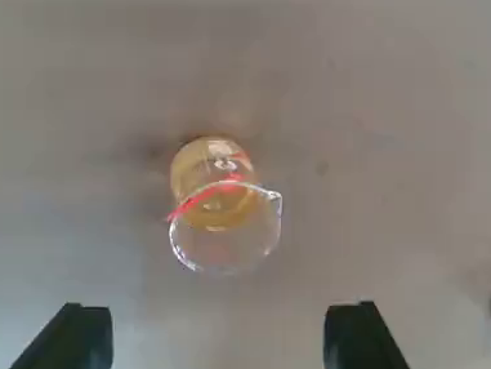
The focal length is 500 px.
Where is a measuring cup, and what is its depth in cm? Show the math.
Location: (226, 221)
Edges: (221, 274), (228, 140)
Span in the image = √((228 - 221)² + (274 - 140)²) = 134 px
True span ≈ 10.7 cm
Depth = focal length × true span / span in the image = 500 × 10.7 / 134 = 39.9 cm
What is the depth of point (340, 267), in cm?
49.9
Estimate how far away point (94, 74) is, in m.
0.381
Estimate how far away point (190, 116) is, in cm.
40.8
